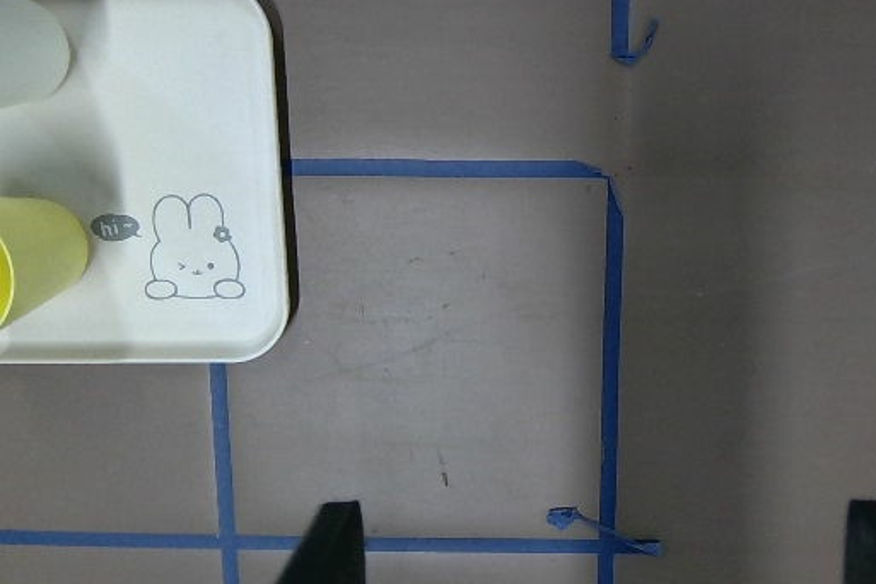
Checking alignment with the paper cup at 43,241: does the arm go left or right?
Left
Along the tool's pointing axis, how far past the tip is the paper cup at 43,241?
26.1 cm
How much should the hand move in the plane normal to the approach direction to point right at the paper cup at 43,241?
Left by 28.4 cm, then up by 2.3 cm
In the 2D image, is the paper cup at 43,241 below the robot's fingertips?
No
